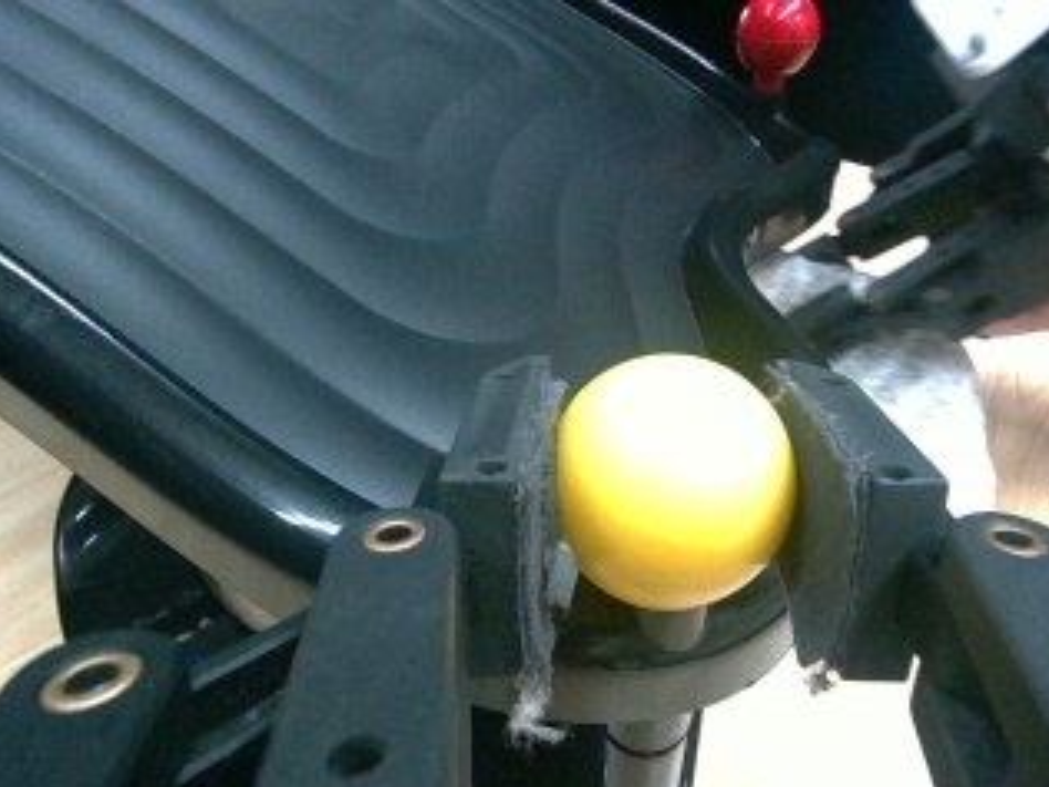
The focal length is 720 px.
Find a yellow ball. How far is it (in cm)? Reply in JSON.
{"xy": [675, 469], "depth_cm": 8.5}
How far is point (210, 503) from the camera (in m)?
0.095
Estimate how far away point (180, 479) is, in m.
0.103
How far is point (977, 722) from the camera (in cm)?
6.4
